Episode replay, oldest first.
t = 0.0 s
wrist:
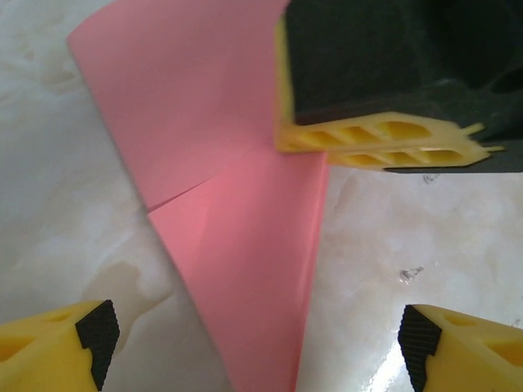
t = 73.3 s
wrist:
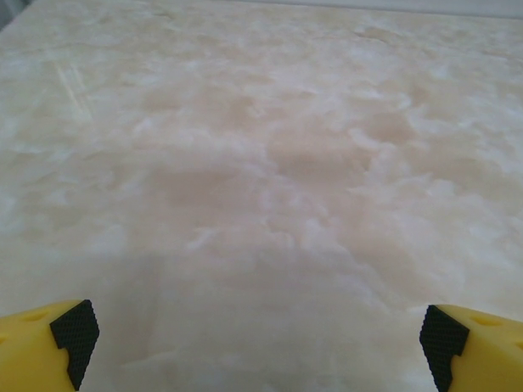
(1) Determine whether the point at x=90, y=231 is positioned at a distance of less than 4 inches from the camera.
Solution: Nope
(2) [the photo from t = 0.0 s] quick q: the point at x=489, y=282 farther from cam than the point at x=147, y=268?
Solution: Yep
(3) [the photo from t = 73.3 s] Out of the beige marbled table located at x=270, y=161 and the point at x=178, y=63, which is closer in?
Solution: The beige marbled table located at x=270, y=161
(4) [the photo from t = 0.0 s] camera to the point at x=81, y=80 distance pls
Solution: Approx. 6 inches
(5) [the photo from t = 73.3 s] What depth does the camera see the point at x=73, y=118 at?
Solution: Approx. 10 inches
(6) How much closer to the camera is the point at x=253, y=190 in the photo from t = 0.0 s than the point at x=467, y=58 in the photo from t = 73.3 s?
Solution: 7 inches
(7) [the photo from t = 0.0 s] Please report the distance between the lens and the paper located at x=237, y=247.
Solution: Approx. 5 inches
